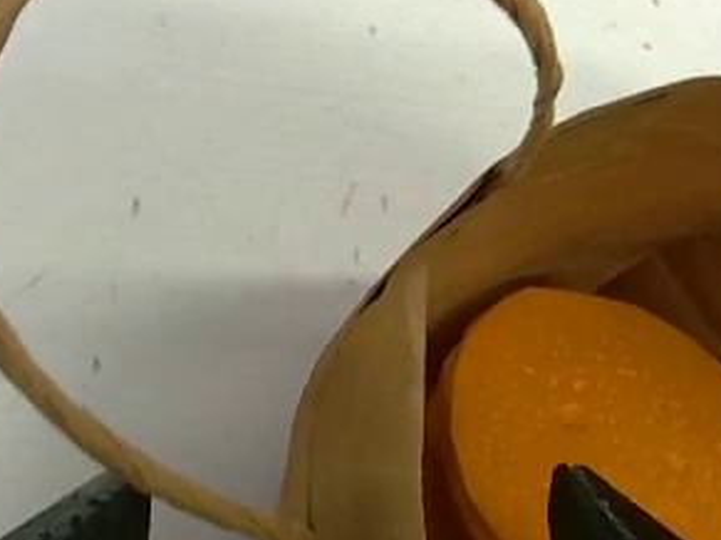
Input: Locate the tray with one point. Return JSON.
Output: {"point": null}
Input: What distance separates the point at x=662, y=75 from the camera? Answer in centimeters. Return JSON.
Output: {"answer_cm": 46.7}
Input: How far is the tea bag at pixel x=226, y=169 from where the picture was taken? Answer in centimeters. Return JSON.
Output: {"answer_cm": null}
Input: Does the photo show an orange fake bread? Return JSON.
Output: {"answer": true}
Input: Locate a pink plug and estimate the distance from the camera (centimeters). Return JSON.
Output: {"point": null, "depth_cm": null}
